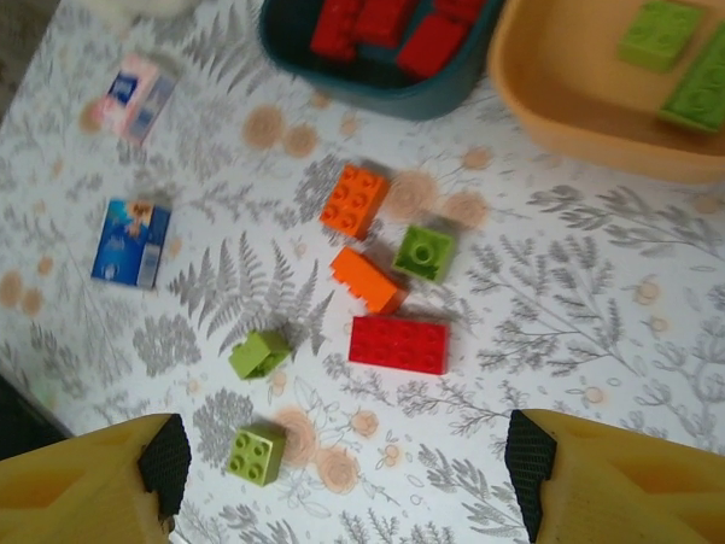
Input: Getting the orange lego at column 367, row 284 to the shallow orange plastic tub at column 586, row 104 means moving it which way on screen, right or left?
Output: Right
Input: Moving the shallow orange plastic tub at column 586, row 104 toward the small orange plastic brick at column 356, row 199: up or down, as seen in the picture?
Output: Down
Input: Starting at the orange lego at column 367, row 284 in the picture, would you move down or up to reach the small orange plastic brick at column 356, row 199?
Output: Up
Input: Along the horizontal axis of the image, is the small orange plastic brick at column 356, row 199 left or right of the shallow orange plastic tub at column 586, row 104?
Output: Left
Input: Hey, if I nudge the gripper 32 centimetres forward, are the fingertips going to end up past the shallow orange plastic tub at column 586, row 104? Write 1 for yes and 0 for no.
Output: 1
